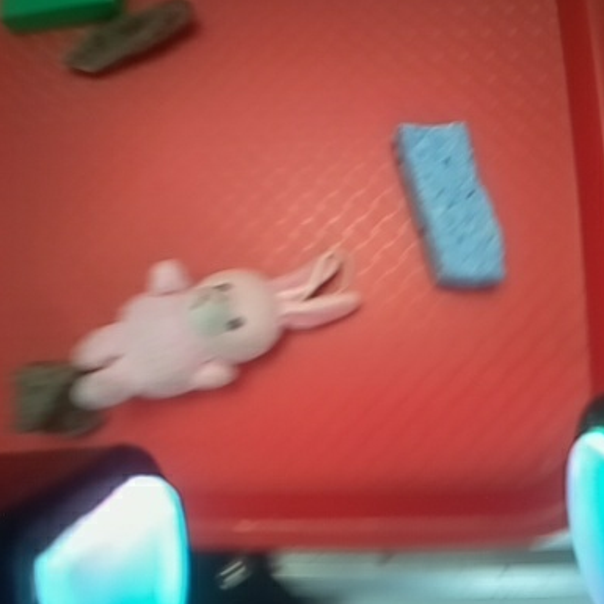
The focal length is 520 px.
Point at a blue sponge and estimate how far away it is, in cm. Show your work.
Position in the image: (449, 201)
Endpoints: (427, 126), (476, 287)
Size in the image = √((476 − 427)² + (287 − 126)²) = 168 px
Real size ≈ 6.5 cm
Distance = focal length × real size / size in the image = 520 × 6.5 / 168 = 20.1 cm
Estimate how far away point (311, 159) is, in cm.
21.8
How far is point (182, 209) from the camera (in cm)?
21.6
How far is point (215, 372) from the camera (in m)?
0.194
